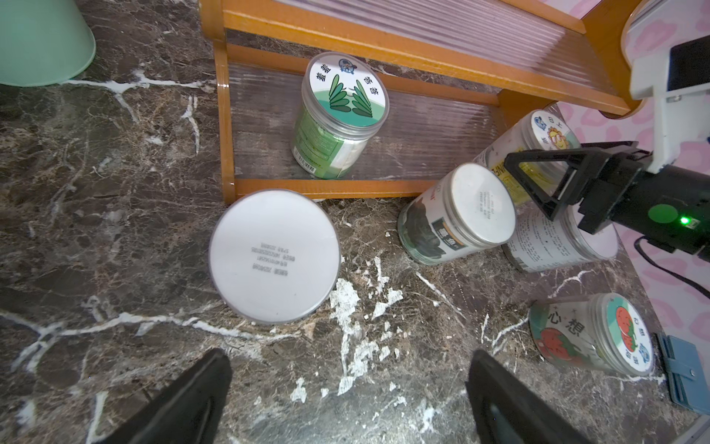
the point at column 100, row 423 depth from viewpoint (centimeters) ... 17.7
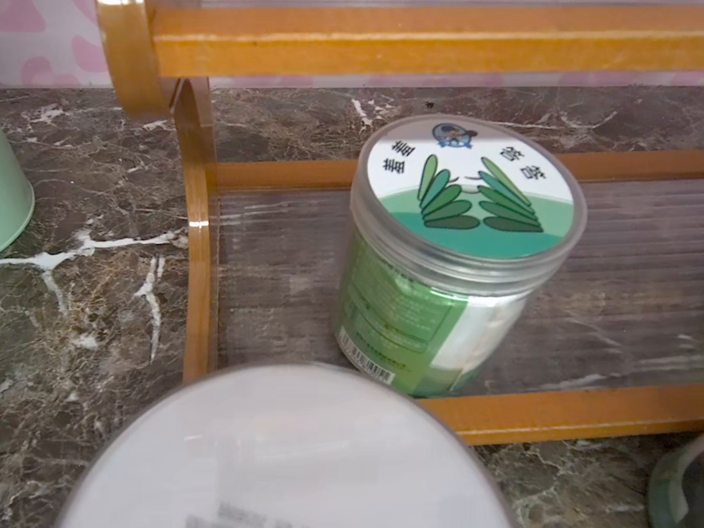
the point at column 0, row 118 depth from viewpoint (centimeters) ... 32.9
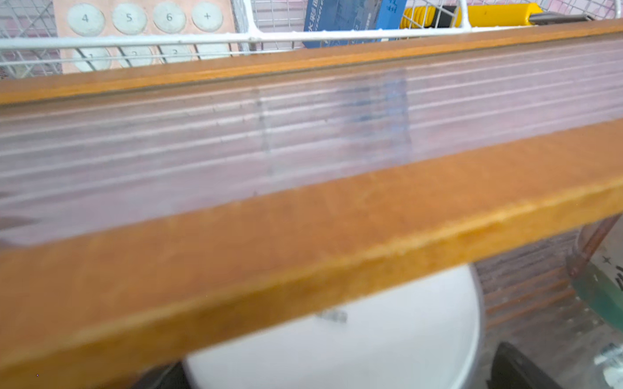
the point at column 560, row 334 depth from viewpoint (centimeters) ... 15.8
